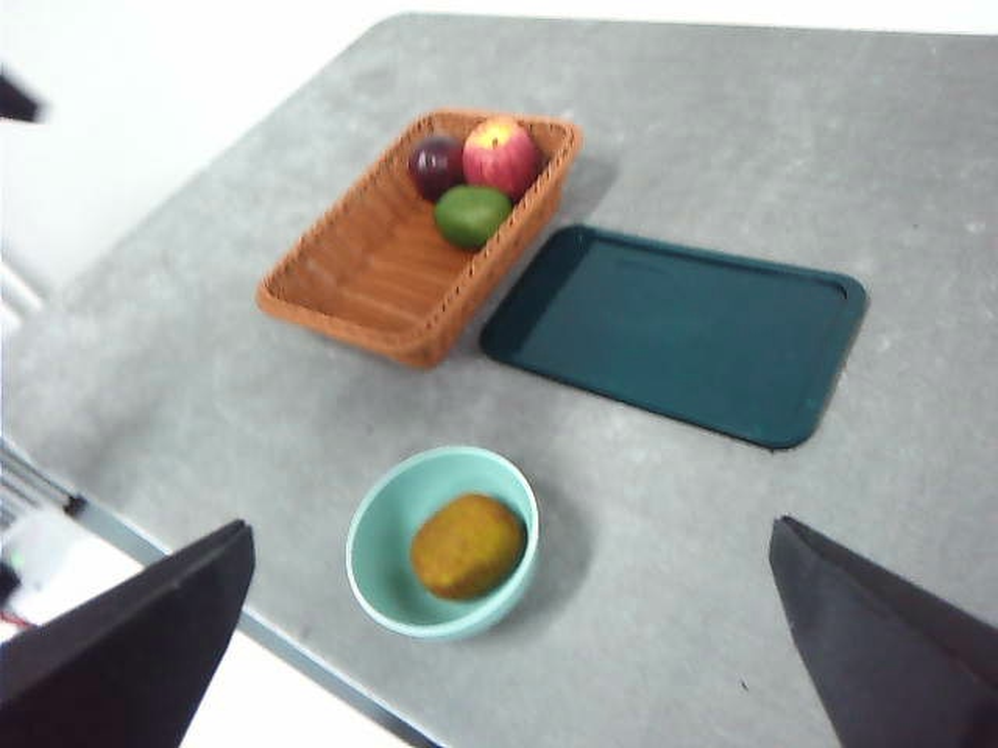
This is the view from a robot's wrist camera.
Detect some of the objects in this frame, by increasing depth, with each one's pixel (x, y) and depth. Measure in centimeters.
orange brown fruit: [473, 543], 42.8 cm
mint green bowl: [384, 524], 45.7 cm
dark green tray: [753, 351], 51.2 cm
green avocado: [467, 217], 60.7 cm
red apple: [499, 153], 62.3 cm
red apple: [435, 162], 65.3 cm
brown wicker basket: [375, 271], 66.6 cm

